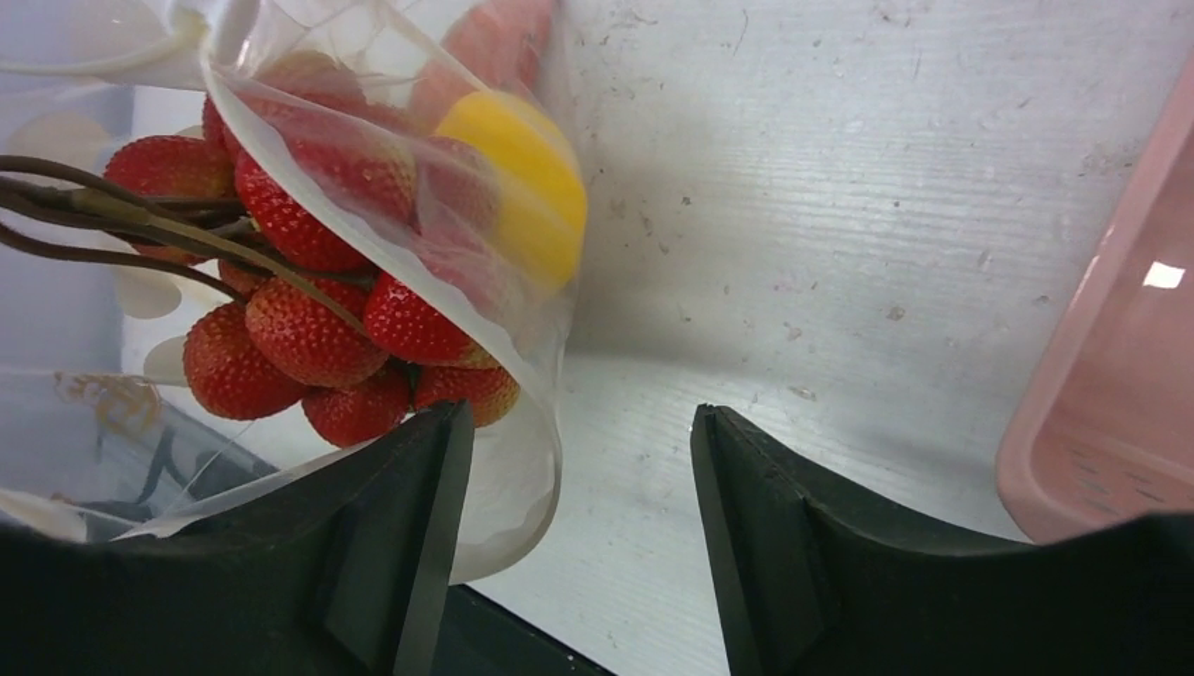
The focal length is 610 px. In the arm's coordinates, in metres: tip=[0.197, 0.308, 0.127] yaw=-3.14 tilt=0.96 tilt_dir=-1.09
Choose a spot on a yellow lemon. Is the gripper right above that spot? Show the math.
Yellow lemon: pixel (549, 254)
Where the gripper would land: (743, 368)
Offset right in the picture ≈ -0.043 m
Offset up in the picture ≈ 0.043 m
Picture right, in the arm's axes = (cos(yaw), sin(yaw)) = (cos(-3.14), sin(-3.14)) = (-1.000, -0.002)
Picture up, in the arm's axes = (-sin(yaw), cos(yaw)) = (0.002, -1.000)
Move = offset right × picture right + offset up × picture up = -0.043 × (-1.000, -0.002) + 0.043 × (0.002, -1.000) = (0.043, -0.043) m
Goal = tip + move = (0.197, 0.308) + (0.043, -0.043) = (0.240, 0.265) m
Length of the move = √(0.043² + (-0.043)²) = 0.061 m
Lined up (within 0.02 m)? 0.061 ≥ 0.02, so no
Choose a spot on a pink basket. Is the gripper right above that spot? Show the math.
Pink basket: pixel (1096, 451)
Where the gripper would land: (743, 368)
Offset right in the picture ≈ 0.114 m
Offset up in the picture ≈ -0.019 m
Picture right, in the arm's axes = (cos(yaw), sin(yaw)) = (cos(-3.14), sin(-3.14)) = (-1.000, -0.002)
Picture up, in the arm's axes = (-sin(yaw), cos(yaw)) = (0.002, -1.000)
Move = offset right × picture right + offset up × picture up = 0.114 × (-1.000, -0.002) + (-0.019) × (0.002, -1.000) = (-0.114, 0.019) m
Goal = tip + move = (0.197, 0.308) + (-0.114, 0.019) = (0.083, 0.327) m
Length of the move = √((-0.114)² + 0.019²) = 0.116 m
Lined up (within 0.02 m)? 0.116 ≥ 0.02, so no
